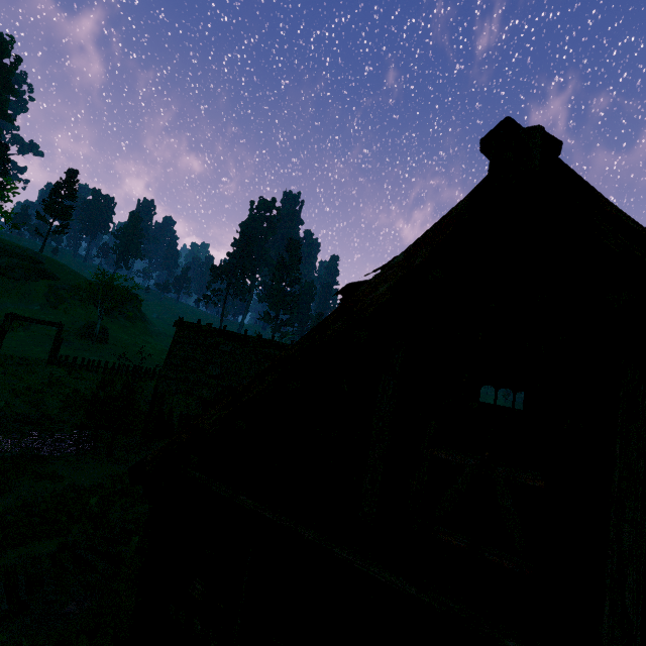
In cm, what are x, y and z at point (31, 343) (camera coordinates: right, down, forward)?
(-3310, 235, 3672)

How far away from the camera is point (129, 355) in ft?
149

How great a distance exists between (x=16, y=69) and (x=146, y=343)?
6356 cm

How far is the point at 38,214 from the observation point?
55.1 meters

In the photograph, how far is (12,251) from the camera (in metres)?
49.5

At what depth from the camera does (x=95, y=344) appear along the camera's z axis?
4369cm

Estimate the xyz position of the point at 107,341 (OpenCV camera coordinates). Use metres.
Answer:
(-31.36, 2.72, 47.00)

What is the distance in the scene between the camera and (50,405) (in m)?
22.8

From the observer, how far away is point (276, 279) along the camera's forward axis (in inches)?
3039

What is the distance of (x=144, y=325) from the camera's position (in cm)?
6288

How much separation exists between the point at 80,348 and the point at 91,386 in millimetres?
16571

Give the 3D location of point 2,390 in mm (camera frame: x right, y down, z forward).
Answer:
(-21999, 4608, 22172)

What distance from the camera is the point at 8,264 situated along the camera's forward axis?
47.7 meters

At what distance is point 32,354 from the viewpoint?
1232 inches
